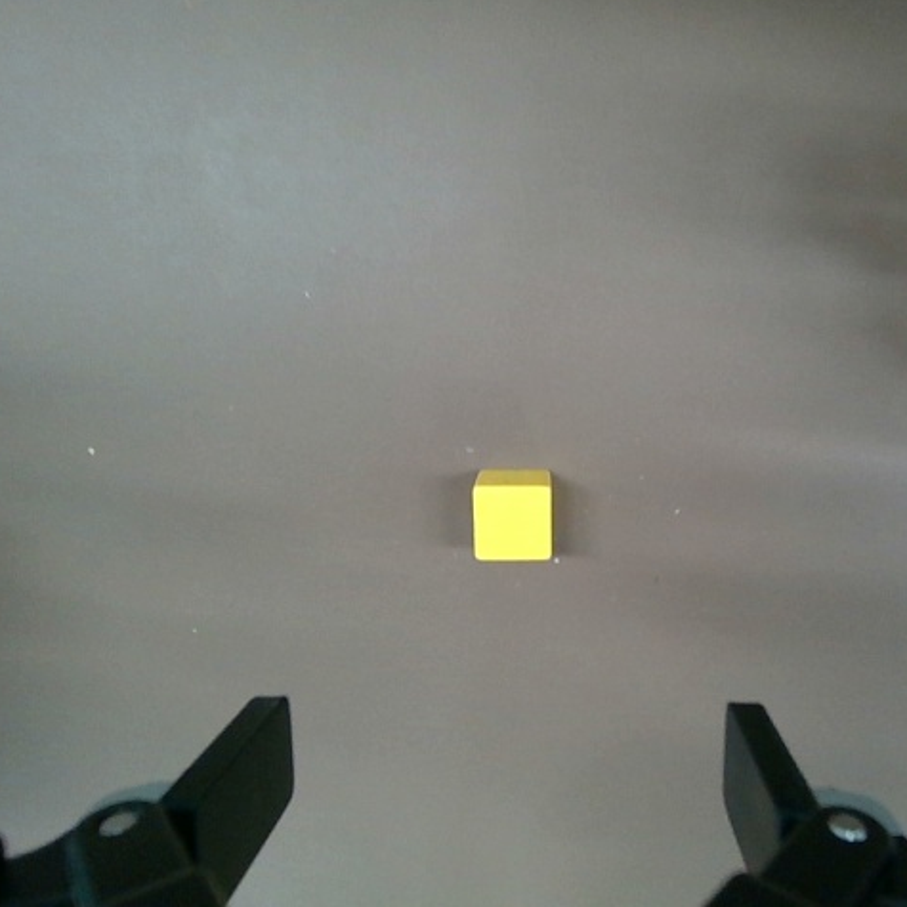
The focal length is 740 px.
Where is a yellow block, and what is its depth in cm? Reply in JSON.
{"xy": [512, 518], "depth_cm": 47.0}
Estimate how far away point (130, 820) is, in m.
0.107
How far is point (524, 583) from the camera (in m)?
0.532
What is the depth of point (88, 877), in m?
0.096
